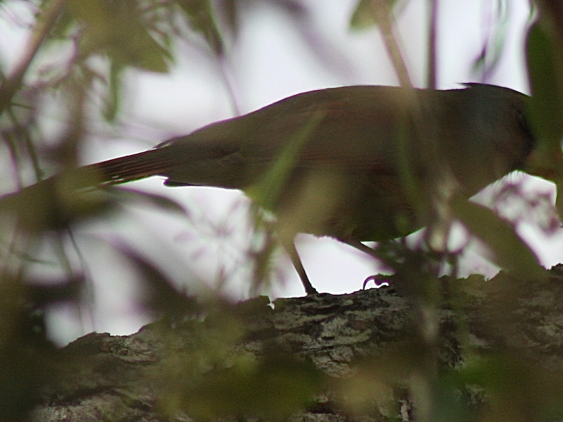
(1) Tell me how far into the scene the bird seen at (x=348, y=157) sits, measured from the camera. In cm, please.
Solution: 52.2
